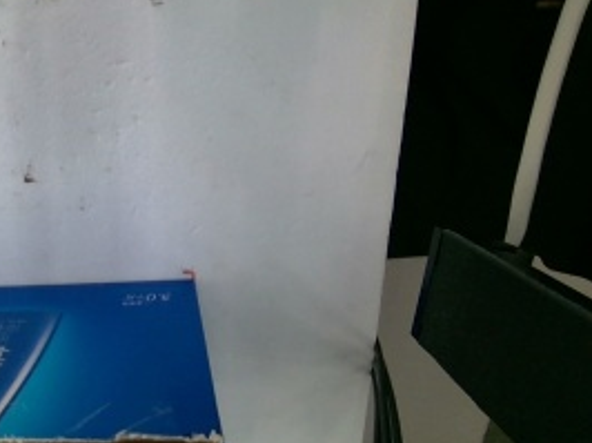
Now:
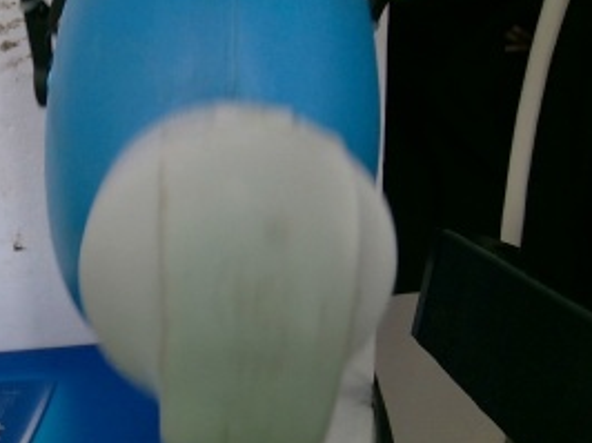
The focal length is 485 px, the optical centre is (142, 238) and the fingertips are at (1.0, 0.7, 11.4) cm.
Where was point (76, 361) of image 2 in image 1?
[84, 297]
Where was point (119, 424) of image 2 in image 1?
[126, 353]
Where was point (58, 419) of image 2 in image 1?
[65, 346]
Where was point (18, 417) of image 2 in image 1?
[24, 342]
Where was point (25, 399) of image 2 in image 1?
[30, 327]
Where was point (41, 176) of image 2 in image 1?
[55, 106]
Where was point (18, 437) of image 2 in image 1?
[24, 360]
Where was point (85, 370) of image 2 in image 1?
[94, 305]
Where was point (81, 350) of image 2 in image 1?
[88, 288]
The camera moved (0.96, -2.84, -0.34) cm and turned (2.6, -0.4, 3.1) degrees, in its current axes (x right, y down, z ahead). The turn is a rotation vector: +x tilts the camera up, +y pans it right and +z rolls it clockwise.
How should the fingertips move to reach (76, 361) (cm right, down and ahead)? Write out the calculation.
Same point in image 1: (84, 297)
Lens distortion: small
Without the rotation = (84, 297) rotated by (-2.6, 0.4, -3.1) degrees = (91, 322)
Shift in y = 322 − 361 = -39 px
Pixels from centre = 322 − 238 = 84 px
Depth = (focal length × move down − pixels from centre × move ahead) ÷ shift = (485 × (-2.84) − 84 × (-0.34)) ÷ (-39) = (-1377.4 − (-28.56)) ÷ (-39) = -1348.84 ÷ (-39) = 34.6 cm
Right of the camera = (x − centre x) × depth ÷ focal length = (76 − 142) × 34.6 ÷ 485 = -4.7 cm
Down from the camera = (y − centre y) × depth ÷ focal length = (361 − 238) × 34.6 ÷ 485 = 8.8 cm
From the fingertips = (right, down, depth) − fingertips = (-4.7, 8.8, 34.6) − (1.0, 0.7, 11.4) = (-5.7, 8.1, 23.2) cm
Between the fingers? no
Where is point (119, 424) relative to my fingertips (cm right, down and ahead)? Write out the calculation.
Same point in image 1: (126, 353)
Lens distortion: small
Without the rotation = (126, 353) rotated by (-2.6, 0.4, -3.1) degrees = (136, 377)
Shift in y = 377 − 424 = -47 px
Pixels from centre = 377 − 238 = 139 px
Depth = (focal length × move down − pixels from centre × move ahead) ÷ shift = (485 × (-2.84) − 139 × (-0.34)) ÷ (-47) = (-1377.4 − (-47.26)) ÷ (-47) = -1330.14 ÷ (-47) = 28.3 cm
Right of the camera = (x − centre x) × depth ÷ focal length = (119 − 142) × 28.3 ÷ 485 = -1.3 cm
Down from the camera = (y − centre y) × depth ÷ focal length = (424 − 238) × 28.3 ÷ 485 = 10.9 cm
From the fingertips = (right, down, depth) − fingertips = (-1.3, 10.9, 28.3) − (1.0, 0.7, 11.4) = (-2.3, 10.2, 16.9) cm
Between the fingers? no
